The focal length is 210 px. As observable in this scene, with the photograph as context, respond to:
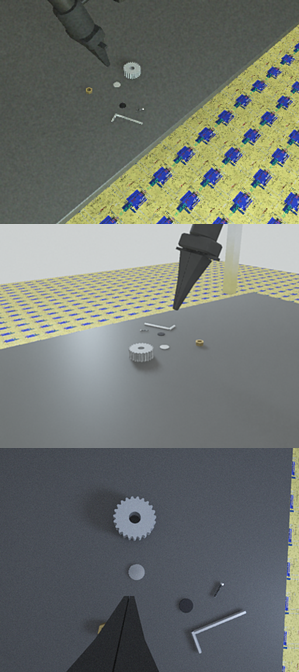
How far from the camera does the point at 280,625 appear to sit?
0.28 meters

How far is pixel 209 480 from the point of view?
277mm

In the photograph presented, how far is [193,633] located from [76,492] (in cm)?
22.9

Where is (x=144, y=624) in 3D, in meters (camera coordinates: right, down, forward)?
(-0.007, 0.081, 0.265)

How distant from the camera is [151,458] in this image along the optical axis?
27.1cm

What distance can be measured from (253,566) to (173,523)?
0.12 m

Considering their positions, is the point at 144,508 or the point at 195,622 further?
the point at 195,622

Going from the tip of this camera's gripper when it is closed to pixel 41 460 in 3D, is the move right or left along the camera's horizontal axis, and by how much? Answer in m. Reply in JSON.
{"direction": "left", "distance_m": 0.115}

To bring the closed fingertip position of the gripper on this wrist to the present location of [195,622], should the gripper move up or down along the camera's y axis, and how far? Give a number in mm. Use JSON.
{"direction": "down", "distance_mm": 47}

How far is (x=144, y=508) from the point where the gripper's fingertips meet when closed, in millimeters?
118

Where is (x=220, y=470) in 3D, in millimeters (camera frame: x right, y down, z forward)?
(93, -118, 279)

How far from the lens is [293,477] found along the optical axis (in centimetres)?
107.2

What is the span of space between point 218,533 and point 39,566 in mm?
228

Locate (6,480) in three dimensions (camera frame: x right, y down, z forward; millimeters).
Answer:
(-171, -96, 254)

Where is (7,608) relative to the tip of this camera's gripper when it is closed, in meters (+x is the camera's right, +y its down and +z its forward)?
(-0.152, 0.024, 0.070)

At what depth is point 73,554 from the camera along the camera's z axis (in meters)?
0.26

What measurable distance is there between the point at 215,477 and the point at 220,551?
9.8 centimetres

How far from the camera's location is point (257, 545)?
0.924 ft

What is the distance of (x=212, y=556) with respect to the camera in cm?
27.6

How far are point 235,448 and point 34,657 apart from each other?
14.49 inches

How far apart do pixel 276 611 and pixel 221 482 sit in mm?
188

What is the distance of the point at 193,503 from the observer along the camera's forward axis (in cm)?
27.5

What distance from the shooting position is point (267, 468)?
11.24 inches
